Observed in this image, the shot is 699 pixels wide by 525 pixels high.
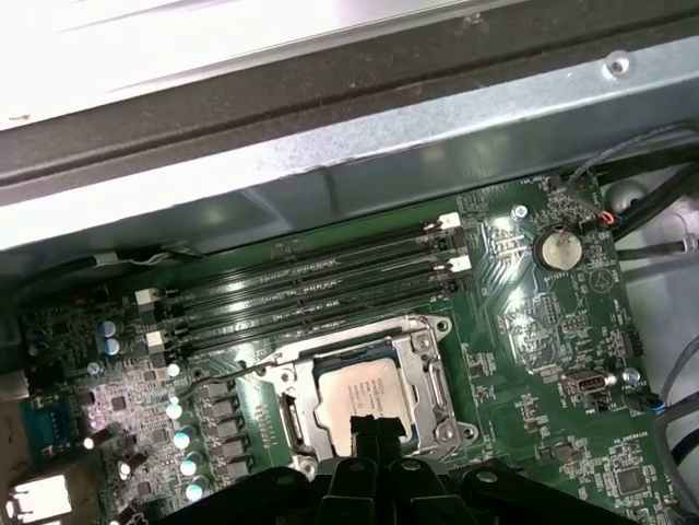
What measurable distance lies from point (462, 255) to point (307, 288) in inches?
3.05

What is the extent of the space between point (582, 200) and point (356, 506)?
0.584 feet

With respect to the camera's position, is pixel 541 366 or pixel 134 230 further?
pixel 541 366

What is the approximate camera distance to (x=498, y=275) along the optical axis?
21.9 centimetres

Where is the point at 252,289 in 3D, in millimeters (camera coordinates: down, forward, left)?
(11, 217, 48)

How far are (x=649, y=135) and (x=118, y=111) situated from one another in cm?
19.6

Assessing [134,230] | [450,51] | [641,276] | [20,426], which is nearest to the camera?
[450,51]

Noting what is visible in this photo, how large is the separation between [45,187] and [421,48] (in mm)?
65

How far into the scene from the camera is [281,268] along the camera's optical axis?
0.217 m

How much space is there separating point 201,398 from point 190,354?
0.023m

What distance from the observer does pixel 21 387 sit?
0.633 feet

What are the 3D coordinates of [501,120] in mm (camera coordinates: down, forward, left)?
(-24, 71, -25)

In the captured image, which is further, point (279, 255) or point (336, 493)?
point (279, 255)

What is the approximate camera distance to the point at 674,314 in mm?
233

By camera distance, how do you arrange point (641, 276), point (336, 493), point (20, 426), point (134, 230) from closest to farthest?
point (336, 493) → point (134, 230) → point (20, 426) → point (641, 276)

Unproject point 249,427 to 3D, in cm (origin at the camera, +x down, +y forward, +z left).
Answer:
(8.0, 21.8, 5.1)

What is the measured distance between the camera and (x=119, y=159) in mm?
70

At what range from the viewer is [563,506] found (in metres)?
0.095

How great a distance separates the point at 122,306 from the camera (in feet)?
0.718

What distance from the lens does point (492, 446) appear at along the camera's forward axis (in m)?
0.218

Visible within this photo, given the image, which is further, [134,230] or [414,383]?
[414,383]

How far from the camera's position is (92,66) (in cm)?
24.3

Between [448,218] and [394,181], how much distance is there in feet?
0.187
